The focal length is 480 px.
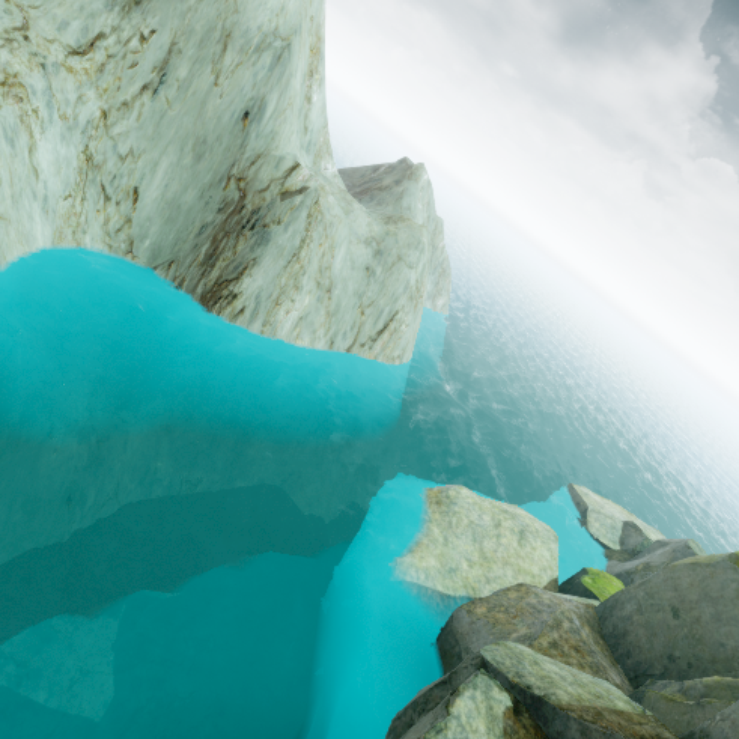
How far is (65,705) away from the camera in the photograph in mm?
11428

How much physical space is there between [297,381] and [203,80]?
12551mm

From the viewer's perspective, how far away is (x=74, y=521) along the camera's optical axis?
18.4 meters

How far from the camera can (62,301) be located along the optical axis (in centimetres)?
1755

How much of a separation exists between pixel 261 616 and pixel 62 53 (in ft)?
62.2

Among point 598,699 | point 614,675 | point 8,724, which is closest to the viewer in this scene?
point 598,699

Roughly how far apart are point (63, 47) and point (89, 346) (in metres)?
9.81

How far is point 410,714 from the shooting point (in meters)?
9.06

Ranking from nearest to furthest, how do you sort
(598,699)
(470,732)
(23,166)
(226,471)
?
(470,732)
(598,699)
(23,166)
(226,471)

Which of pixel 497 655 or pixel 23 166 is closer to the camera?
pixel 497 655

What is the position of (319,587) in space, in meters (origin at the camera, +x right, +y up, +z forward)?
(-1.69, -7.69, 17.49)

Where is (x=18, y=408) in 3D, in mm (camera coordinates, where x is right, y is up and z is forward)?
(-10824, -1174, 15751)

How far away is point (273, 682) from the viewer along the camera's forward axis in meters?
14.2

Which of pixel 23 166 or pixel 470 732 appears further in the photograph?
pixel 23 166

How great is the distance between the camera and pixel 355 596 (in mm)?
14389

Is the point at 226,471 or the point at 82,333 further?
the point at 226,471

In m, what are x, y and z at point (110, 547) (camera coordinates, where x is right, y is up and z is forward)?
(-9.79, -6.72, 19.31)

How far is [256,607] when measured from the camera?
1564cm

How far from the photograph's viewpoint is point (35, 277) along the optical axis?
16.8 metres

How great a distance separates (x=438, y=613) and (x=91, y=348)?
49.0 ft

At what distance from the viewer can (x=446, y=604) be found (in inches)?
579

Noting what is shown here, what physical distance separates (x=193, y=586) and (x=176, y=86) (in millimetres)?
17050

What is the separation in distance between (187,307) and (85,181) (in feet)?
18.0
